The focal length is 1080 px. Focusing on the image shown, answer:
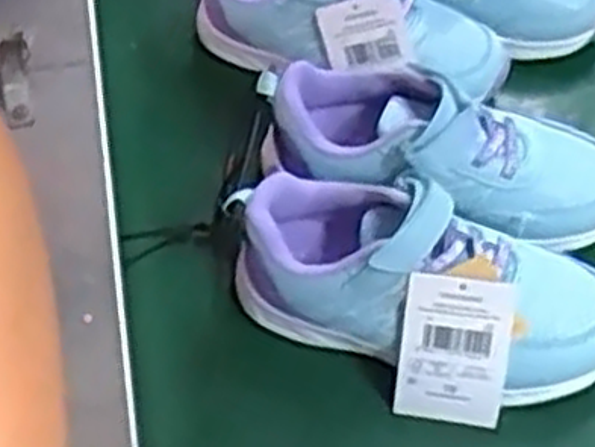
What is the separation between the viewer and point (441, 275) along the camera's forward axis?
1.615ft

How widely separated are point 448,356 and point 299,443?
82mm

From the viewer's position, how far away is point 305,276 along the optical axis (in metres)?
0.511

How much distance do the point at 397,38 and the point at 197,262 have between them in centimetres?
16.2

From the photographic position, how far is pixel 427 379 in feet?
1.679

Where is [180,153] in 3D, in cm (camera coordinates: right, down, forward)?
(-6.6, -4.0, 60.9)

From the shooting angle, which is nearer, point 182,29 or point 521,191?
point 521,191

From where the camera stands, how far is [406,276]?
0.493 metres

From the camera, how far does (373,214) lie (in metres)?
0.521

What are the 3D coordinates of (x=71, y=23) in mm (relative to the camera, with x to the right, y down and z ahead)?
(-135, -119, 636)

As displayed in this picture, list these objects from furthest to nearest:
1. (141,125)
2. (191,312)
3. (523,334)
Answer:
(141,125) → (191,312) → (523,334)

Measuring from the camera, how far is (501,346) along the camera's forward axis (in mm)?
500

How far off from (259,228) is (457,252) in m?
0.094

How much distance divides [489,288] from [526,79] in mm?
195

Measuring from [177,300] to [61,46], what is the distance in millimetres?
176

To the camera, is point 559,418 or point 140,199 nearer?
point 559,418

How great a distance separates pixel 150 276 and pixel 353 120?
0.456 ft

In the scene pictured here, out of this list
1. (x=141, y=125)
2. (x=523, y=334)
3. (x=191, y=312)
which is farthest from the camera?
(x=141, y=125)

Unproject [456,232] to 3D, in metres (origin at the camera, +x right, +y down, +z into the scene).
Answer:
(0.075, 0.004, 0.511)

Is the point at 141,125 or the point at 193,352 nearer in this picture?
the point at 193,352

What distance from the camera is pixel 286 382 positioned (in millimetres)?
542

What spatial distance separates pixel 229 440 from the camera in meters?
0.518

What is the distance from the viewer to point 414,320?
499 mm
